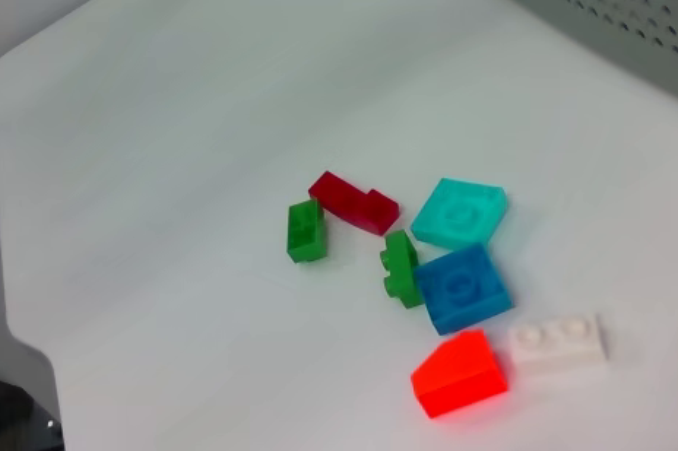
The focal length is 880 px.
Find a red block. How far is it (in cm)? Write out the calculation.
Pixel: (459, 375)
Opposite edges: (416, 392), (494, 356)
Span in the image = sqrt((494 - 416)**2 + (392 - 356)**2) = 86 px
Real span ~ 3.2 cm
Distance from the camera = focal length * real span / span in the image = 880 * 3.2 / 86 = 32.7 cm
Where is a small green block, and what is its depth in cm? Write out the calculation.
Pixel: (306, 247)
Opposite edges: (288, 231), (325, 231)
Span in the image = 325 - 288 = 37 px
Real span ~ 1.8 cm
Distance from the camera = focal length * real span / span in the image = 880 * 1.8 / 37 = 42.8 cm
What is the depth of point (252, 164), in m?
0.51
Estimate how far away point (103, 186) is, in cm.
57.4
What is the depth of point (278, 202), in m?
0.48
